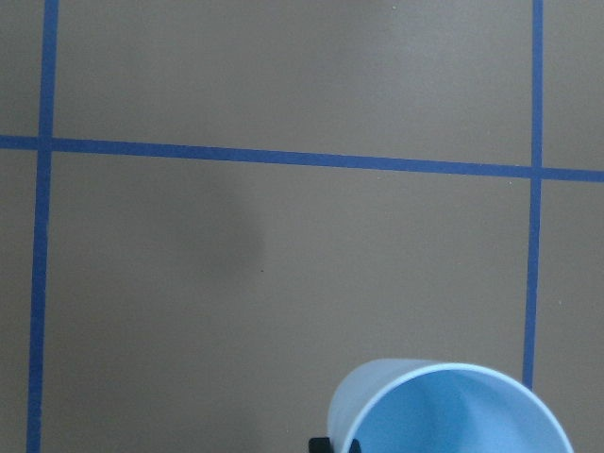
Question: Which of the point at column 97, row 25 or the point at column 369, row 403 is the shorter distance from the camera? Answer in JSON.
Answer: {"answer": "point at column 369, row 403"}

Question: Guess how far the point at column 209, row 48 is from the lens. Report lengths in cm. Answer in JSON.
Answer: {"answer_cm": 34.5}

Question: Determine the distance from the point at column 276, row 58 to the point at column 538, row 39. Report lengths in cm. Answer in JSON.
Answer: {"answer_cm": 22.9}

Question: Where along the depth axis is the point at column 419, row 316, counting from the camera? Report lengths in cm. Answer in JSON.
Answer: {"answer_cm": 36.8}

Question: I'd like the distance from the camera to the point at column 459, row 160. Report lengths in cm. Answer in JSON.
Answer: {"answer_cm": 37.1}

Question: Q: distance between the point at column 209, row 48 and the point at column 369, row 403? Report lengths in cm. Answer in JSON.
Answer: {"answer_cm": 28.8}

